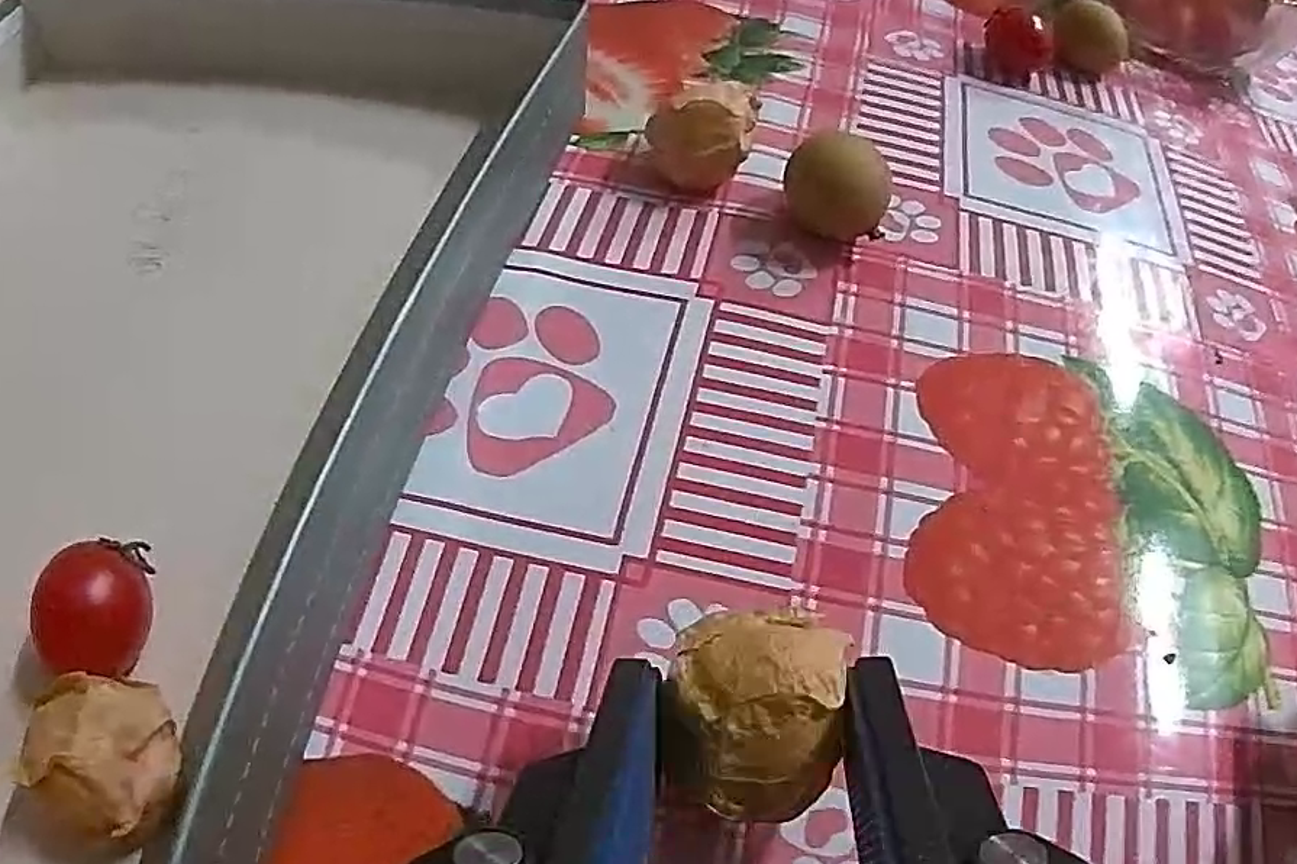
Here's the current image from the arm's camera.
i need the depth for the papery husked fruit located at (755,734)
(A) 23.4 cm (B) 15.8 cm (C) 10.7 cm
(C)
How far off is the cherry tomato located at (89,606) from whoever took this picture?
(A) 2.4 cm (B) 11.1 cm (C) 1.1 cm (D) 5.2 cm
(B)
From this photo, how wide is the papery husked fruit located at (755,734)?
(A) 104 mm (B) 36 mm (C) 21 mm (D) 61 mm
(C)
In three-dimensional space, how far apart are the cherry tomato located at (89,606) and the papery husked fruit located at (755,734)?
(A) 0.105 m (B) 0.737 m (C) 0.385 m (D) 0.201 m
(A)
